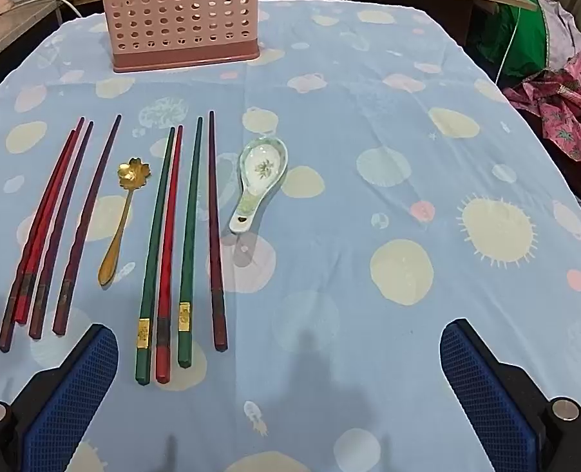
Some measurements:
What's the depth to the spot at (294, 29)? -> 20.1in
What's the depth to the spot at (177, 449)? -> 7.0in
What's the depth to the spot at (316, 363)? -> 8.4in
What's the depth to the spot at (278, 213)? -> 11.2in
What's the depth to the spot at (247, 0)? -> 15.6in
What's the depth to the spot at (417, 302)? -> 9.4in
